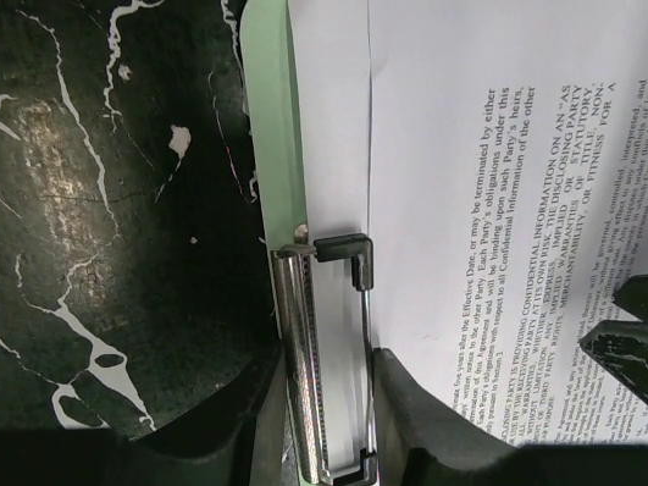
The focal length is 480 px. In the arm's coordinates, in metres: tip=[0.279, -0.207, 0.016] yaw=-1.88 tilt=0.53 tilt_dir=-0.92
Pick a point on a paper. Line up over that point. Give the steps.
Paper: at (550, 153)
Going straight down, the gripper lands at: (331, 355)
Offset right in the picture ≈ 0.071 m
Offset up in the picture ≈ 0.060 m
Picture right, in the arm's axes = (cos(yaw), sin(yaw)) = (cos(-1.88), sin(-1.88)) = (-0.304, -0.953)
Picture up, in the arm's axes = (-sin(yaw), cos(yaw)) = (0.953, -0.304)
Move = offset right × picture right + offset up × picture up = 0.071 × (-0.304, -0.953) + 0.060 × (0.953, -0.304) = (0.036, -0.086) m
Goal = tip + move = (0.279, -0.207) + (0.036, -0.086) = (0.315, -0.293) m
Length of the move = √(0.036² + (-0.086)²) = 0.093 m
Lined up to begin with (within 0.02 m)? 0.093 ≥ 0.02, so no
